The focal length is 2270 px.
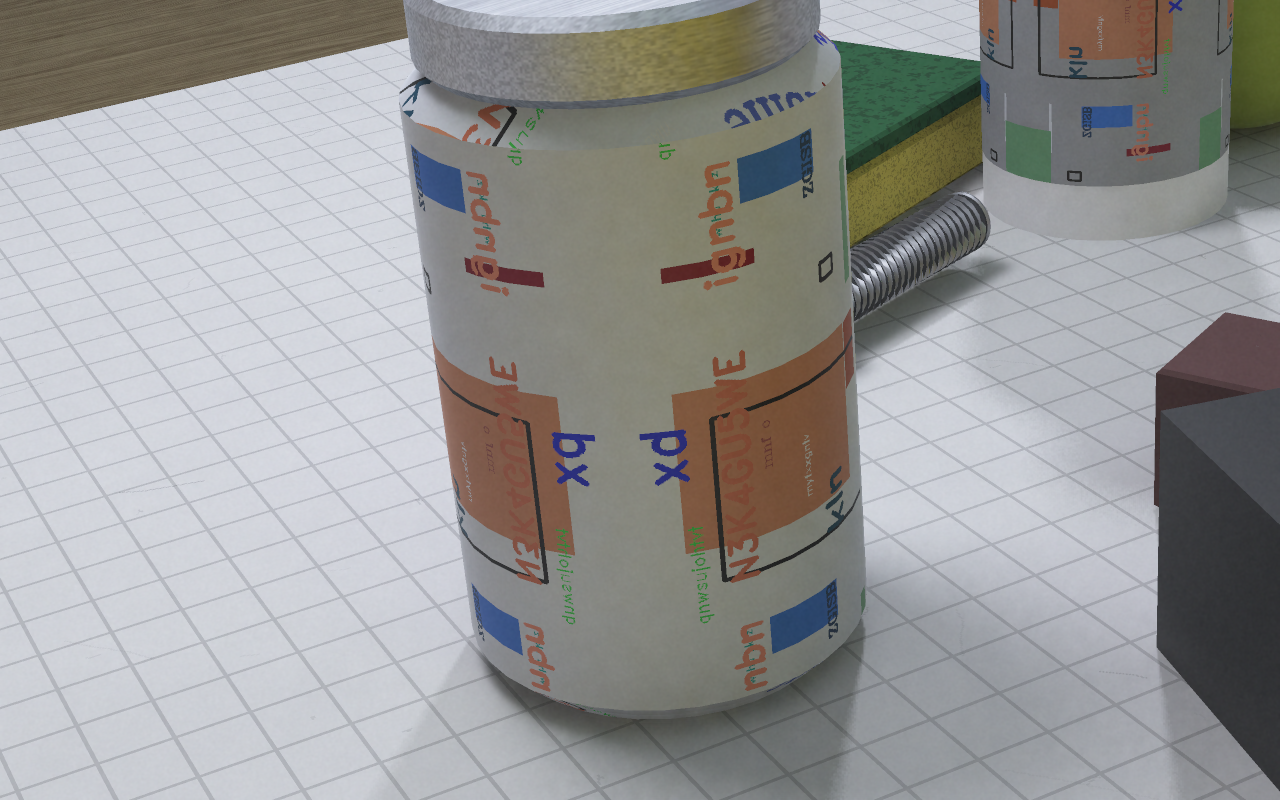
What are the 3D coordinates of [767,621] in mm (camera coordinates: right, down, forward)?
(22, 39, 398)

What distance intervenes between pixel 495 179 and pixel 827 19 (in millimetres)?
436

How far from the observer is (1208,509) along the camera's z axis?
382 mm

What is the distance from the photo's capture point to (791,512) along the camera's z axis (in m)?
0.392

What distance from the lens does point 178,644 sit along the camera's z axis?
17.57 inches

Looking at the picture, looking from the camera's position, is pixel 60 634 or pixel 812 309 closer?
pixel 812 309

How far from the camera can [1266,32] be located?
60.9 centimetres

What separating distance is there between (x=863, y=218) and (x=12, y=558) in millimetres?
237

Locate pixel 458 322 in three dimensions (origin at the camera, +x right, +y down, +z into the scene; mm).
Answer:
(-31, -13, 384)

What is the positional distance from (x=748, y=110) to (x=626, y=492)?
0.068 m

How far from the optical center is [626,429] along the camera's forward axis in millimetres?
376

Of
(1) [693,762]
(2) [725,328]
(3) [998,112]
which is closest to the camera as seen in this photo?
(2) [725,328]

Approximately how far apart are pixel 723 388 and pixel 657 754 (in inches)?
2.73

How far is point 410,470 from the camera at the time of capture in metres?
0.504

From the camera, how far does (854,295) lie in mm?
535

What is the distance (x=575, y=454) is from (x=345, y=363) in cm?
19.0

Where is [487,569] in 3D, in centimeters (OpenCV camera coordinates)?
(-2.7, 3.0, 40.7)

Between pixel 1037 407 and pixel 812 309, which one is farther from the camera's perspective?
pixel 1037 407

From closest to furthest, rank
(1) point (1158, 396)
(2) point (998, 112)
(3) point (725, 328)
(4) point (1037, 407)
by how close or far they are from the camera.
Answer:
(3) point (725, 328), (1) point (1158, 396), (4) point (1037, 407), (2) point (998, 112)

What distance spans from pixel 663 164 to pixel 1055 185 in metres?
0.251

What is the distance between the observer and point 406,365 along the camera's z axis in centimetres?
55.4

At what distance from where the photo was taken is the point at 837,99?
1.245 feet

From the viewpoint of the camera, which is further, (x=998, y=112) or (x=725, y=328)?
(x=998, y=112)
